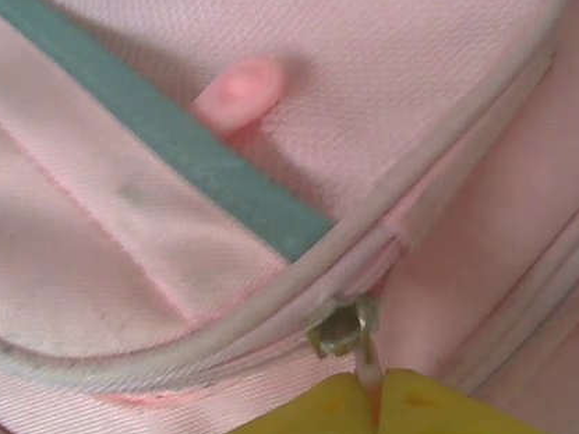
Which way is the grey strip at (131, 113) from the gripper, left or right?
Left.
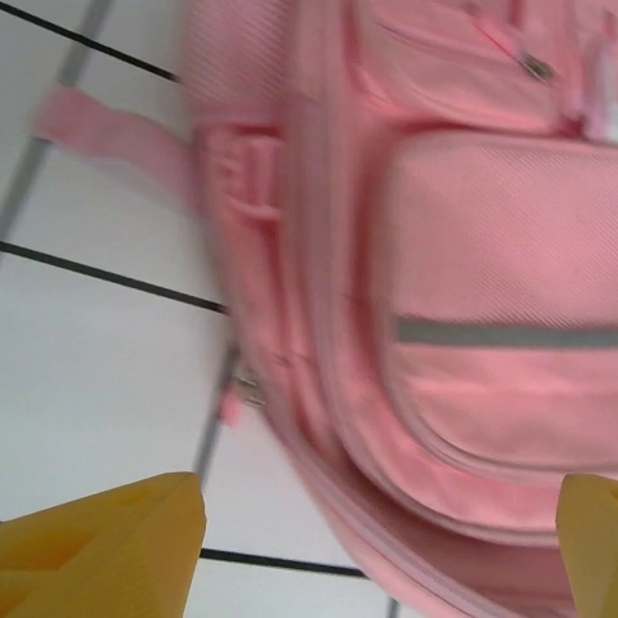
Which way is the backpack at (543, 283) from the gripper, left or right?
Right.
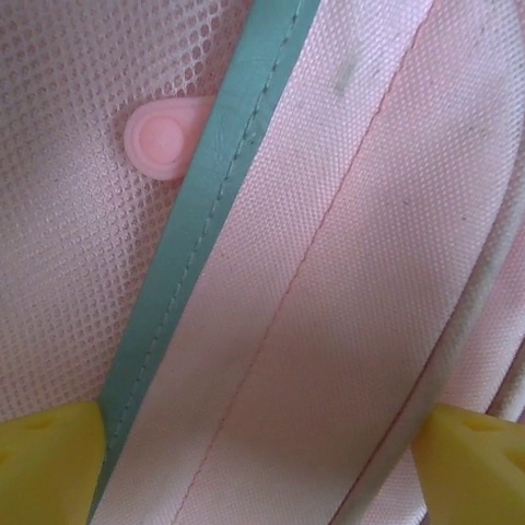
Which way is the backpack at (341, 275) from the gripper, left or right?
Right.
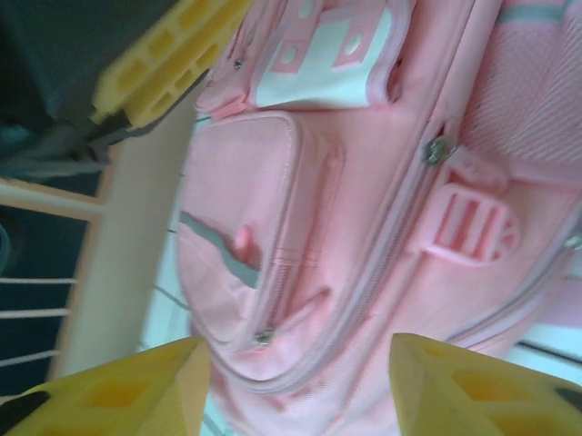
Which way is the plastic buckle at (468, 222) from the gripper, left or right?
Right.
